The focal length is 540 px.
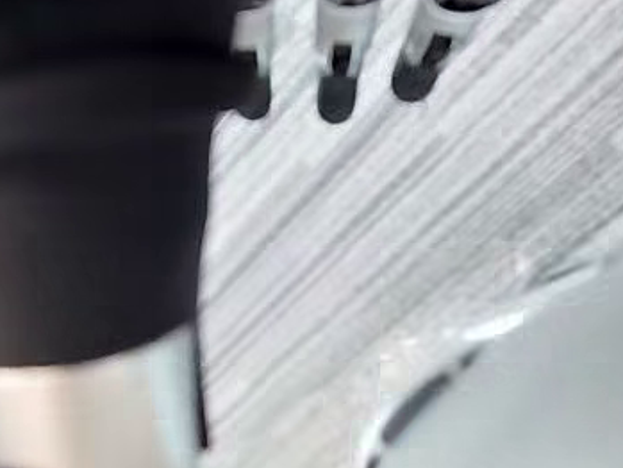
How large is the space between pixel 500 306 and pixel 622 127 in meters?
0.226

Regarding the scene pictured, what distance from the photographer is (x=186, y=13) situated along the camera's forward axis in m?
0.049

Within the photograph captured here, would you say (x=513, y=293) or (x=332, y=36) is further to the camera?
(x=513, y=293)

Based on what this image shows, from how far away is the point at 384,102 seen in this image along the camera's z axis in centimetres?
71.0

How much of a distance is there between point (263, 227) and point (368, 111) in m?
0.217

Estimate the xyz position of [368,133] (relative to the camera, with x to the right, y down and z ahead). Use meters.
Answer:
(0.073, -0.132, 0.716)

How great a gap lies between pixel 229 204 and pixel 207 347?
0.729 feet

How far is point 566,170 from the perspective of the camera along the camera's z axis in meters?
0.622

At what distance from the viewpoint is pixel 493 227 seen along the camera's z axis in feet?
2.135

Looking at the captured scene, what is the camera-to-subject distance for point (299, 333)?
748 mm

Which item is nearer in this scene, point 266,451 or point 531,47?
point 531,47

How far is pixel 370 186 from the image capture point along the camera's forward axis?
28.11 inches

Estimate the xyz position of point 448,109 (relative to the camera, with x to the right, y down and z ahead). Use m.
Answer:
(0.165, -0.151, 0.676)

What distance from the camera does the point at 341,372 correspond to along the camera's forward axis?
2.363 feet

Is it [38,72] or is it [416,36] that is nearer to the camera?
[38,72]

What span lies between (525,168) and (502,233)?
0.251 feet

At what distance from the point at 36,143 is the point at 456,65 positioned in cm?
68.8

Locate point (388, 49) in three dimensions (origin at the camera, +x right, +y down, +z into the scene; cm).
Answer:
(9.7, -23.8, 70.9)

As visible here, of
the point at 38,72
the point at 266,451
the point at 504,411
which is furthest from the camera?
the point at 266,451

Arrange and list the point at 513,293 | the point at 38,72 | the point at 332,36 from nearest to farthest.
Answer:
the point at 38,72 → the point at 332,36 → the point at 513,293

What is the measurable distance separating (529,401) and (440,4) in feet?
0.712

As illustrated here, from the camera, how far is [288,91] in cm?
76.8

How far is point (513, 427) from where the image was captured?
269 millimetres
